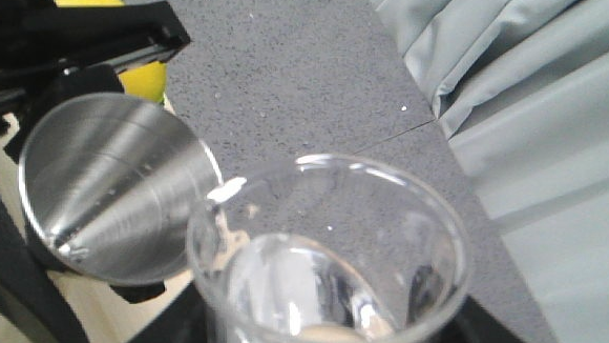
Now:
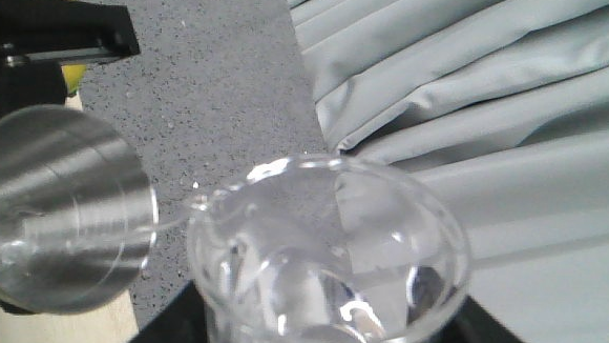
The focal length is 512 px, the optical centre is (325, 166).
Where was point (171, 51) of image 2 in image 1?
[246, 44]
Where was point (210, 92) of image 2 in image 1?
[293, 73]
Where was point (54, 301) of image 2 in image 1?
moved
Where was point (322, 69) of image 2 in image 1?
[401, 19]
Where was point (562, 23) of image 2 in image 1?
out of view
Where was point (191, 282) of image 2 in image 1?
on the gripper
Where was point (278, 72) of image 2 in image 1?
[357, 35]
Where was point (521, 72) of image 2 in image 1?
out of view
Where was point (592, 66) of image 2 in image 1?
out of view
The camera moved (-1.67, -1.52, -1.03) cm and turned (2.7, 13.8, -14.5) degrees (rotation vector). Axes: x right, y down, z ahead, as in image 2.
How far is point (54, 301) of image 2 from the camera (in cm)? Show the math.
Match in image 1: it moved, so can't triangulate
Estimated depth: about 10.9 cm
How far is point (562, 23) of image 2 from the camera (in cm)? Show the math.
Match in image 1: out of view, so can't triangulate
Estimated depth: about 48.7 cm
